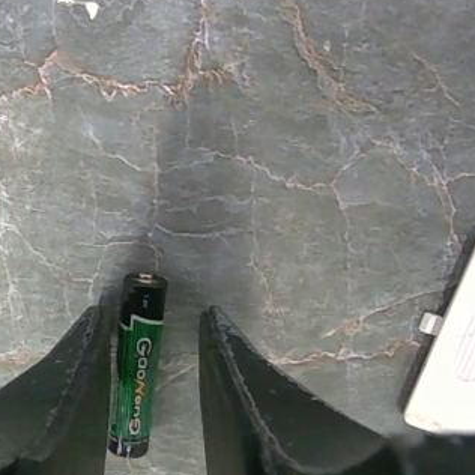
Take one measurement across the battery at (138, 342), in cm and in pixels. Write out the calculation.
Real span ~ 4.5 cm
Edges: (127, 457), (146, 273)
Span in pixels = sqrt((146 - 127)**2 + (457 - 273)**2) = 185 px
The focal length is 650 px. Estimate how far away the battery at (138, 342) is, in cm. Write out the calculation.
Distance from the camera = focal length * real span / span in pixels = 650 * 4.5 / 185 = 15.8 cm
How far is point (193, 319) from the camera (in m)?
0.153
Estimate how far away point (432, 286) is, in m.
0.152
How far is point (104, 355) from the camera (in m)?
0.124
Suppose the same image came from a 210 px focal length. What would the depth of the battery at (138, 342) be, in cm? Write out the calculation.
Distance from the camera = focal length * real span / span in pixels = 210 * 4.5 / 185 = 5.1 cm
